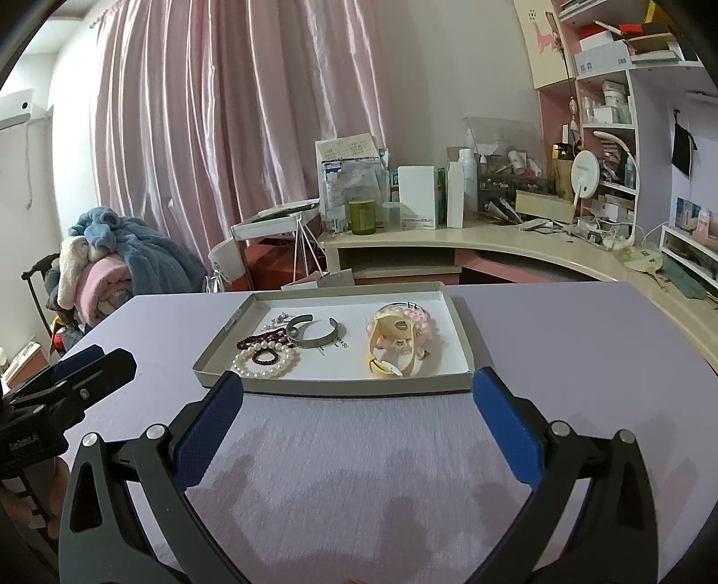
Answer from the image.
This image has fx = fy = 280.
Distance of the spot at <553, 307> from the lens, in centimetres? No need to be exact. 34cm
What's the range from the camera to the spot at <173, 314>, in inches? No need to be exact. 18in
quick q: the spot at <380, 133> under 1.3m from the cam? Yes
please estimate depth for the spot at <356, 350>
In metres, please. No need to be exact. 0.31m
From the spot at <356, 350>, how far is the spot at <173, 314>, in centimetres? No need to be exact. 38cm
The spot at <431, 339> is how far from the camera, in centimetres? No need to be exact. 31cm
